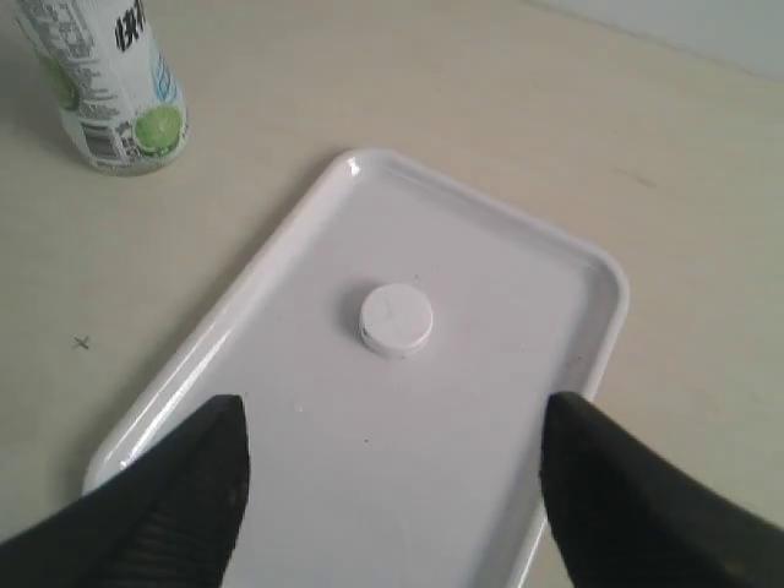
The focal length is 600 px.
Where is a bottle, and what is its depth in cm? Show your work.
Pixel: (120, 103)
Edge pixels: (57, 96), (158, 52)
Apparent size = √((158 − 57)² + (96 − 52)²) = 110 px
Actual size ≈ 5.8 cm
Depth = focal length × actual size ÷ apparent size = 600 × 5.8 ÷ 110 = 31.6 cm
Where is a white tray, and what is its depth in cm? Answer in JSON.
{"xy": [393, 468], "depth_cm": 29.7}
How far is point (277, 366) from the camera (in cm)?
31.9
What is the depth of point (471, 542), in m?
0.283
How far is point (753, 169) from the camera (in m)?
0.410
